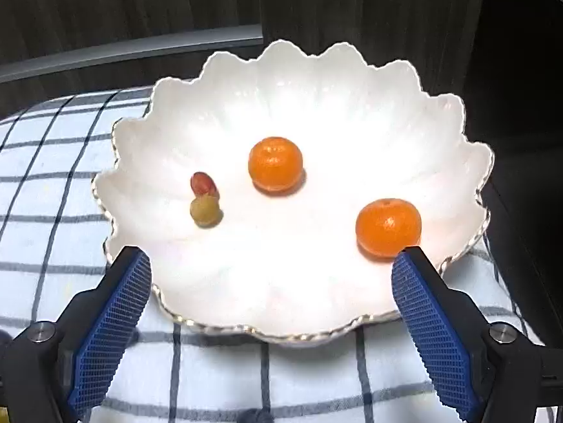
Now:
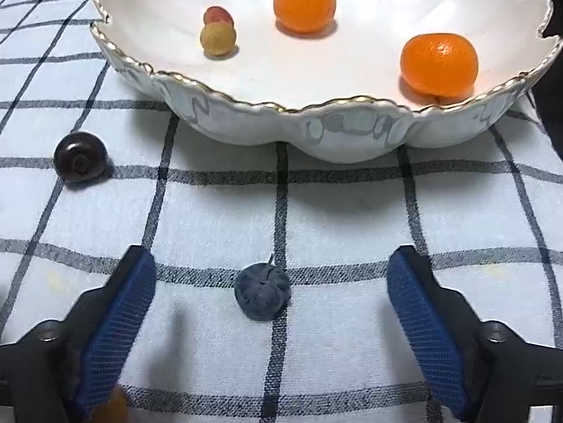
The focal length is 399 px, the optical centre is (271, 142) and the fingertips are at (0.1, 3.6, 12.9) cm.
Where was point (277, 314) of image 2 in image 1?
out of view
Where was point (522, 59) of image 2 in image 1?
[462, 218]
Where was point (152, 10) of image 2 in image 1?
[145, 182]
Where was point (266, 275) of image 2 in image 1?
[257, 415]
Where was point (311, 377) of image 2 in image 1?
out of view
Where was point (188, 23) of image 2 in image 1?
[178, 189]
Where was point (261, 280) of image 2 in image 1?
[254, 419]
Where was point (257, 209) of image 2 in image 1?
[248, 366]
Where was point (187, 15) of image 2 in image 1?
[176, 181]
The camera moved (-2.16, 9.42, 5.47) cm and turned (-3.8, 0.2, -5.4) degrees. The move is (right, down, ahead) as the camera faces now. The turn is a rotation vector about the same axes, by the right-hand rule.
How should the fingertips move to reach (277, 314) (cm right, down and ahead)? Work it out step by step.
In image 1: out of view, so can't triangulate
Depth by eye ≈ 14.5 cm
Right of the camera ≈ 0.2 cm
Down from the camera ≈ 6.7 cm
From the fingertips = (right, down, depth) - fingertips = (0.2, 6.7, 14.5) - (0.1, 3.6, 12.9) = (0.1, 3.1, 1.6) cm
Is that point where the fingertips would close? no
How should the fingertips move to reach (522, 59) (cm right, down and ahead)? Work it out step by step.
In image 1: (462, 218)
Lens distortion: too large to triangulate
Depth by eye ≈ 18.5 cm
Right of the camera ≈ 13.9 cm
Down from the camera ≈ -4.5 cm
From the fingertips = (right, down, depth) - fingertips = (13.9, -4.5, 18.5) - (0.1, 3.6, 12.9) = (13.8, -8.1, 5.6) cm
Is that point where the fingertips would close? no
